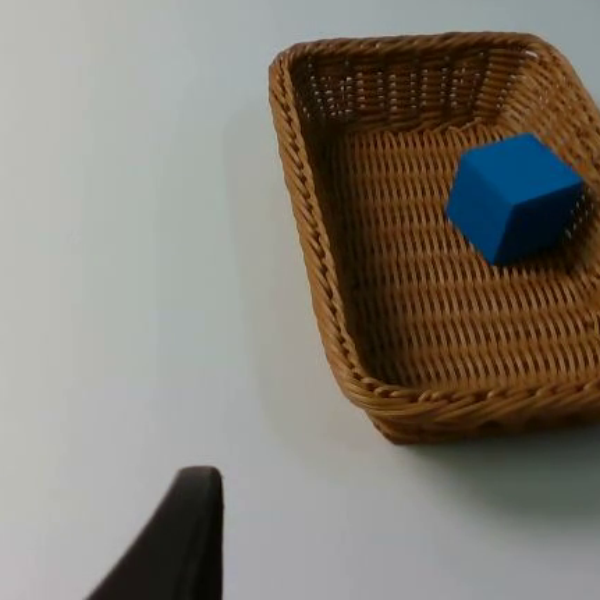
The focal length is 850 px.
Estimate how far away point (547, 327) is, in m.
0.49
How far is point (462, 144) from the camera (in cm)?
60.0
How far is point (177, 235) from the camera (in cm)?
54.5
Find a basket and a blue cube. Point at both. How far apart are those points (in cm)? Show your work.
Basket: at (453, 345), depth ≈ 48.2 cm
Blue cube: at (515, 195), depth ≈ 48.5 cm
Difference across the image ≈ 9.2 cm
Depth difference = 48.5 - 48.2 = 0.3 cm
Distance = √(difference across the image² + depth difference²) = √(9.2² + 0.3²) = 9.2 cm
